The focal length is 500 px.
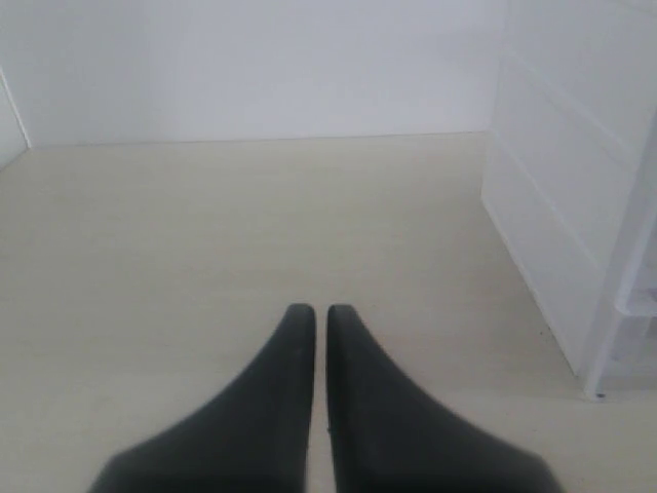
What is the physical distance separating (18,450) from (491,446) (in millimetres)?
278

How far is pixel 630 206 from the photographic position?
223mm

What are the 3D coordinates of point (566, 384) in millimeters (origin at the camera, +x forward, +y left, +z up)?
(281, -132, -88)

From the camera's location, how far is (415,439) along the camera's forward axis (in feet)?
0.21

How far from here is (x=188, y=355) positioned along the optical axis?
307 millimetres

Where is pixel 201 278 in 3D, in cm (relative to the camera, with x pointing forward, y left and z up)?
(36.9, 9.1, -4.0)

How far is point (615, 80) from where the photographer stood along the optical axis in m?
0.23

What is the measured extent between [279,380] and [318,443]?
0.20m

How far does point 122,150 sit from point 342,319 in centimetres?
53.3

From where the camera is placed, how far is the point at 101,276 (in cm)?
37.6

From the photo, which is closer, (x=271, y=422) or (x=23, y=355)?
(x=271, y=422)

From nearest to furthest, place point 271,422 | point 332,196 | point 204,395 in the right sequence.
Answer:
1. point 271,422
2. point 204,395
3. point 332,196

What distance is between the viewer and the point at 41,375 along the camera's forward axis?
0.30m

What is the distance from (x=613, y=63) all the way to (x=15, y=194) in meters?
0.51

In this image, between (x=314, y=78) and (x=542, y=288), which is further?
(x=314, y=78)

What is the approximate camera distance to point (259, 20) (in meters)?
0.53

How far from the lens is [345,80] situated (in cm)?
56.0

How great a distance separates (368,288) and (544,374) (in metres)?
0.12

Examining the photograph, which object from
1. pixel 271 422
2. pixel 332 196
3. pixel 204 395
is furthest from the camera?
pixel 332 196

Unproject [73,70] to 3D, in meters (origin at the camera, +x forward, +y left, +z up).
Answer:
(0.551, 0.273, 0.165)

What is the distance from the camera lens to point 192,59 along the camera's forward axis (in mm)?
545
